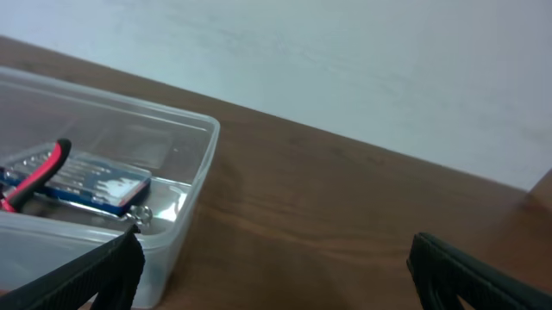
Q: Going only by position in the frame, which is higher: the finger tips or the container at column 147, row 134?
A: The container at column 147, row 134 is higher in the frame.
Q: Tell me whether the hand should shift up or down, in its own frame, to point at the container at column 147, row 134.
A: You'd move down.
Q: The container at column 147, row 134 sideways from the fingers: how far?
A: Estimate: 153 mm to the left.
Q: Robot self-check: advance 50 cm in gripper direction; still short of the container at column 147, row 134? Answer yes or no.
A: No
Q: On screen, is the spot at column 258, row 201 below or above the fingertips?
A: In the image, the spot at column 258, row 201 is above the fingertips.
